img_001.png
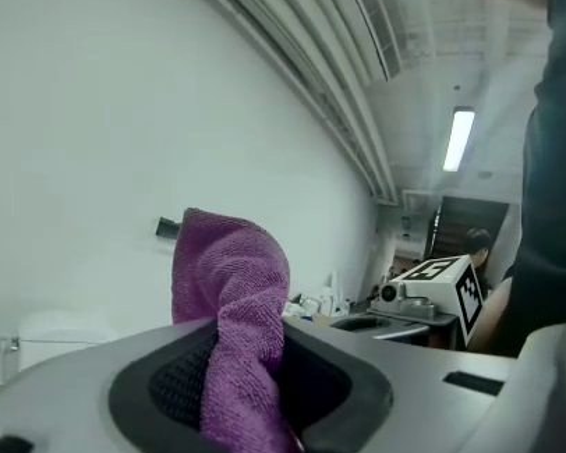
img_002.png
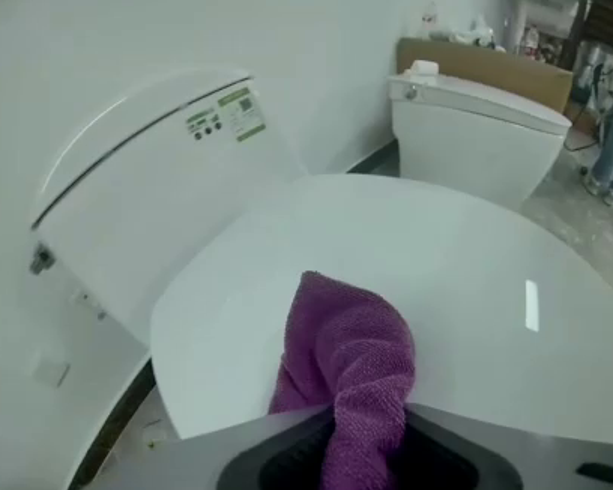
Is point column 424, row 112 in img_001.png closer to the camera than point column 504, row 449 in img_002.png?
no

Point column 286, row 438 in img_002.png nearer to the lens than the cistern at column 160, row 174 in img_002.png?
yes

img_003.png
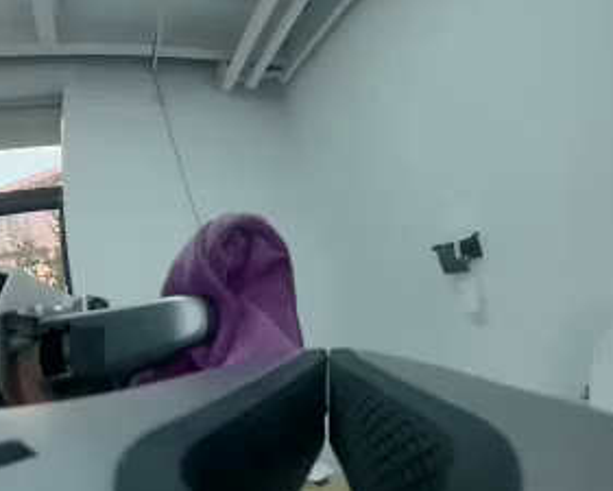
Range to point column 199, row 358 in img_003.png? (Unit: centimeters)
16 cm

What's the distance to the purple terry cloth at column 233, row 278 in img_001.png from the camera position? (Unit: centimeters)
10 cm

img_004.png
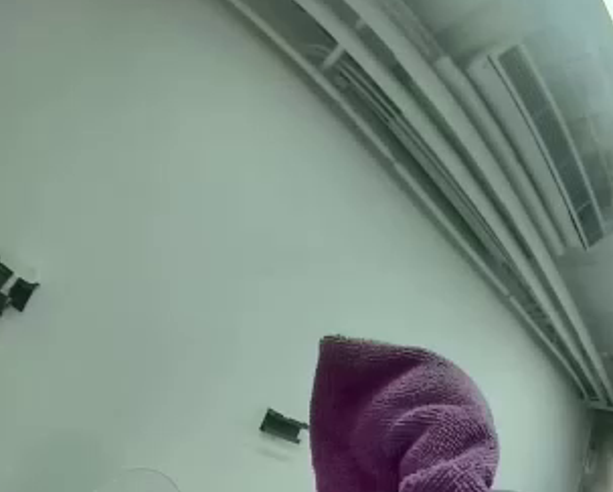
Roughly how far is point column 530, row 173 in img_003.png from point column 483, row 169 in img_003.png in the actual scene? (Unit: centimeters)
20 cm

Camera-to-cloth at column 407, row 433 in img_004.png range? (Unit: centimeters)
9 cm

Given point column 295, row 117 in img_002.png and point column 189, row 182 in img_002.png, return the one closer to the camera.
point column 189, row 182 in img_002.png

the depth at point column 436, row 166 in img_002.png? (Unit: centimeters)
85 cm

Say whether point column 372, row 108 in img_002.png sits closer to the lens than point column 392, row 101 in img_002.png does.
no

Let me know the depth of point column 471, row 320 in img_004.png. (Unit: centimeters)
181 cm

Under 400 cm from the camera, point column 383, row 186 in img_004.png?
yes

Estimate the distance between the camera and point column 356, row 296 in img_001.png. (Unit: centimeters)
432 cm

